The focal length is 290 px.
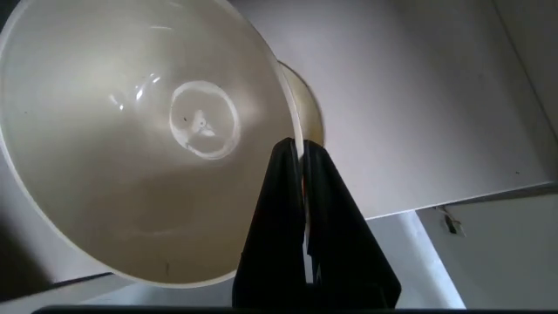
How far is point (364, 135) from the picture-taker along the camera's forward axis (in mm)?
228

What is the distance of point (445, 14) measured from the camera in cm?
23.9

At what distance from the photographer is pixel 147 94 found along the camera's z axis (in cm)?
19.3

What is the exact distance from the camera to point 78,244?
161 mm

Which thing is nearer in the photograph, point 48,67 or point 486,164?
point 48,67

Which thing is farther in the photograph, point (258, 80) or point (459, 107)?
point (459, 107)

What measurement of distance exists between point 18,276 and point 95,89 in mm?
204

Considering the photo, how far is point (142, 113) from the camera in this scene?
19.6cm

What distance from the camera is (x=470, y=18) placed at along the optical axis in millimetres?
229

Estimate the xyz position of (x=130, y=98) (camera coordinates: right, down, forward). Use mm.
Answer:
(-98, -38, 190)

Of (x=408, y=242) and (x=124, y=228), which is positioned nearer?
(x=124, y=228)

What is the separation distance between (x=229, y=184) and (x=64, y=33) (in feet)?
0.402

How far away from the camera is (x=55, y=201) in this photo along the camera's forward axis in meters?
0.163

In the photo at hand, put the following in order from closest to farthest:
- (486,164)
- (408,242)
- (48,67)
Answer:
(48,67) → (486,164) → (408,242)

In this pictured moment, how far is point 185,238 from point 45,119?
0.348 ft

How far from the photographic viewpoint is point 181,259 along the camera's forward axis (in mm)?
169

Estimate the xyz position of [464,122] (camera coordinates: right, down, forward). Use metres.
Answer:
(0.143, -0.025, 0.216)

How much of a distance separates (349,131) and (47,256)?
0.940 feet

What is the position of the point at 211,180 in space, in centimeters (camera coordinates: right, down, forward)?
(-4.5, 1.7, 19.8)

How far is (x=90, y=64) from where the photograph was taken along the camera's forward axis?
0.550 feet

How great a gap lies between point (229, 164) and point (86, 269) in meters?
0.177

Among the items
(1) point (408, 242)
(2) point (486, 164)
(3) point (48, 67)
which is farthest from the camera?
(1) point (408, 242)

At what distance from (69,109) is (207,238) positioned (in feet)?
0.374
